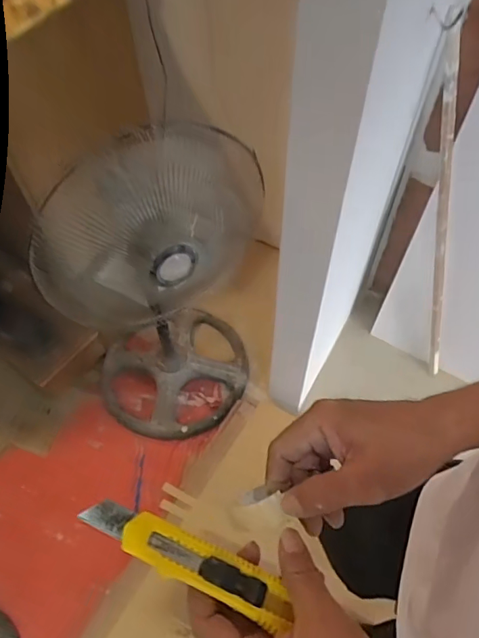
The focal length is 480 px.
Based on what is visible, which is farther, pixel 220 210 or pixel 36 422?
pixel 36 422

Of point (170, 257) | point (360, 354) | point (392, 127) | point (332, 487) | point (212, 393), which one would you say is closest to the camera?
point (332, 487)

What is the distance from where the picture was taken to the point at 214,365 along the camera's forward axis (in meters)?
1.648

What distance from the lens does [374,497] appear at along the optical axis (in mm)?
304

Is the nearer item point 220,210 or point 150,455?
point 220,210

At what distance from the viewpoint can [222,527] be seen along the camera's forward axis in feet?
4.123

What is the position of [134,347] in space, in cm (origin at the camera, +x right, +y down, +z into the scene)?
(-36.2, 9.7, 165.7)

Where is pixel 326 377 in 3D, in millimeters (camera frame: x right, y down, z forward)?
(326, 220, 1805)

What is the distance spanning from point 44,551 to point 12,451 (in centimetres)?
32.4

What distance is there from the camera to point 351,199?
149.8 cm

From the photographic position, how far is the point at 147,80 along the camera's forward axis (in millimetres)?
1614

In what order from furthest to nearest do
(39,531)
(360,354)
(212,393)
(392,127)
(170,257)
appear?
(360,354) → (212,393) → (39,531) → (392,127) → (170,257)

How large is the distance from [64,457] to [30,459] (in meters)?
0.101

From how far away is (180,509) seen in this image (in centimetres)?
132.7

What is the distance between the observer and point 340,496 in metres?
0.305

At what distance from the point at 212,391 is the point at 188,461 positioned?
0.793 feet

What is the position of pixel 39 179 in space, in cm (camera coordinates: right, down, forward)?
(-55.0, -38.4, 132.3)

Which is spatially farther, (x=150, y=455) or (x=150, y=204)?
(x=150, y=455)

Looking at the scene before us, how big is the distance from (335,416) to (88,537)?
132.4 centimetres

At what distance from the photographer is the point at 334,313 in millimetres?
1805

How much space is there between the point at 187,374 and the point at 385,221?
834mm

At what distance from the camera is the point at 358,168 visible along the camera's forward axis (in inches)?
54.33

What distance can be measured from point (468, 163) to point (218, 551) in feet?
3.467
